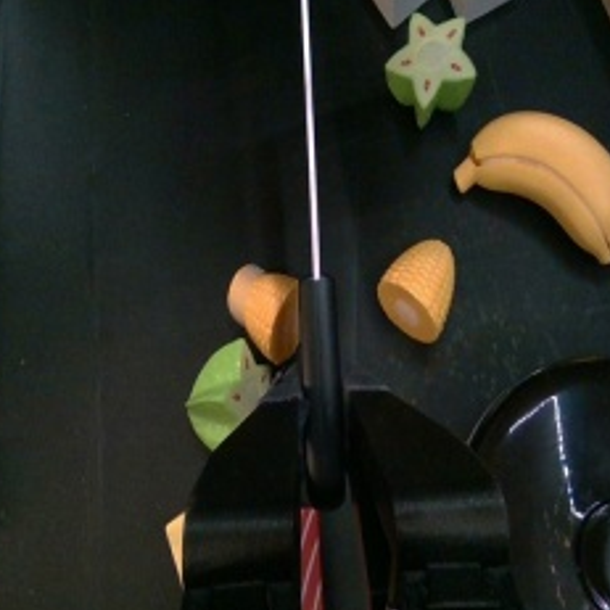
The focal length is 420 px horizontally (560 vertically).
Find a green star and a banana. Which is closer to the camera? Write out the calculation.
Green star: at (431, 67), depth ≈ 23.4 cm
Banana: at (555, 178), depth ≈ 21.3 cm
Depths: 21.3 < 23.4
Answer: banana
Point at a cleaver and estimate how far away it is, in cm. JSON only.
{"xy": [323, 386], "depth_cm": 11.5}
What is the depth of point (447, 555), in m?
0.072
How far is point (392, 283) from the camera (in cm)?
21.6
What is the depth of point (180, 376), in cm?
26.2
